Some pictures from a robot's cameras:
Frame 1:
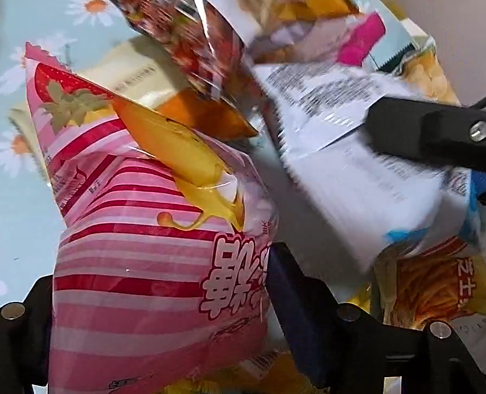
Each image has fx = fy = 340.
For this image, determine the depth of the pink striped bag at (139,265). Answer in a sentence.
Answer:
The distance between the lens and the pink striped bag at (139,265) is 7.2 centimetres.
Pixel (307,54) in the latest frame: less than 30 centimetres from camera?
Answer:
yes
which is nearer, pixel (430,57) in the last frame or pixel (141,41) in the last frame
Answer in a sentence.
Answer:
Of pixel (430,57) in the last frame and pixel (141,41) in the last frame, nearest the camera position is pixel (141,41) in the last frame.
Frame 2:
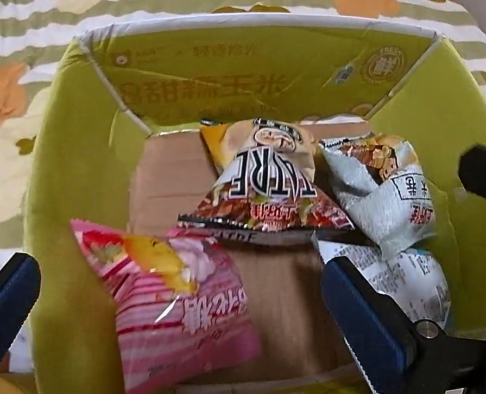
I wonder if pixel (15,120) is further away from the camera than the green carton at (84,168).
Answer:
yes
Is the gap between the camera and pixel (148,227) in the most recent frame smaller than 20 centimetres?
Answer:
no
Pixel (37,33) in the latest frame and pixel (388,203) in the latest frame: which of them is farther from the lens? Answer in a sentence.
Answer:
For pixel (37,33) in the latest frame versus pixel (388,203) in the latest frame, the deeper object is pixel (37,33) in the latest frame.
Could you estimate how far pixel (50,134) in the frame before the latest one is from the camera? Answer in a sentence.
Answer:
The camera sees pixel (50,134) in the frame before the latest one at a depth of 7.8 centimetres.
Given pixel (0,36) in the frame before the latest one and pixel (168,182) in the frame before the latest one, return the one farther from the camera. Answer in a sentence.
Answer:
Between pixel (0,36) in the frame before the latest one and pixel (168,182) in the frame before the latest one, the more distant from the lens is pixel (0,36) in the frame before the latest one.
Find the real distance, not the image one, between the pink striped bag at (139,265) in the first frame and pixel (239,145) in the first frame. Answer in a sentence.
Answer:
In the real scene, the pink striped bag at (139,265) in the first frame and pixel (239,145) in the first frame are separated by 15.9 centimetres, point to point.
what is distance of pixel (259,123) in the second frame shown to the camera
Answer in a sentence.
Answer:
From where the picture was taken, pixel (259,123) in the second frame shown is about 23.1 centimetres away.
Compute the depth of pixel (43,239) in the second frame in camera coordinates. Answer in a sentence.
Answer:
The distance between the lens and pixel (43,239) in the second frame is 14.4 centimetres.
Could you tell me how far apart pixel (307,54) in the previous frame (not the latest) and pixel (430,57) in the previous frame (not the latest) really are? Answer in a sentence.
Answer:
The segment joining pixel (307,54) in the previous frame (not the latest) and pixel (430,57) in the previous frame (not the latest) has a length of 12.6 centimetres.
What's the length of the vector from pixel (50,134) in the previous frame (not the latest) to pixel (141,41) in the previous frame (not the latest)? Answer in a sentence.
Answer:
The 3D distance between pixel (50,134) in the previous frame (not the latest) and pixel (141,41) in the previous frame (not the latest) comes to 12.0 centimetres.
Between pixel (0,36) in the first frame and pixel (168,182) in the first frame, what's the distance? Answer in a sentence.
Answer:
The Euclidean distance from pixel (0,36) in the first frame to pixel (168,182) in the first frame measures 23.8 centimetres.
